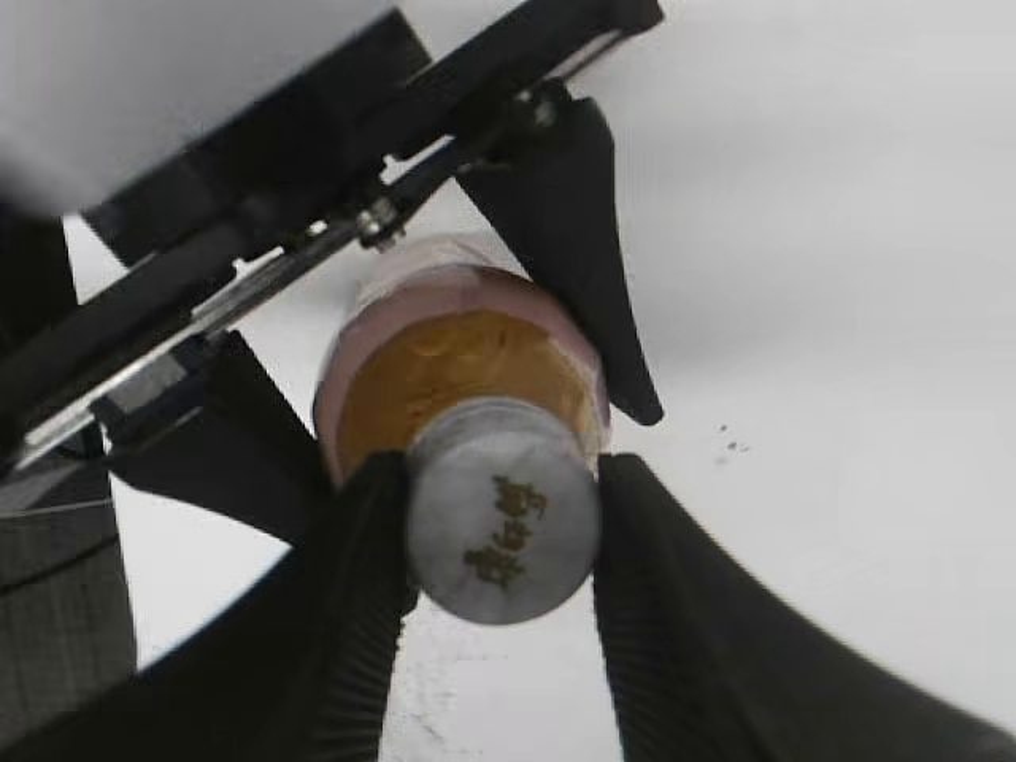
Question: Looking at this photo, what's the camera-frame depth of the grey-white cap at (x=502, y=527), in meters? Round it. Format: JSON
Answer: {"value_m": 0.11}

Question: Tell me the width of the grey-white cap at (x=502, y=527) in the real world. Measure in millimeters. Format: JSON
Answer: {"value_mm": 26}

